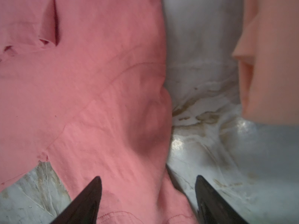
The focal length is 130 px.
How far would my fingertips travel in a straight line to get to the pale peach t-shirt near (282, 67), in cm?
9.6 cm
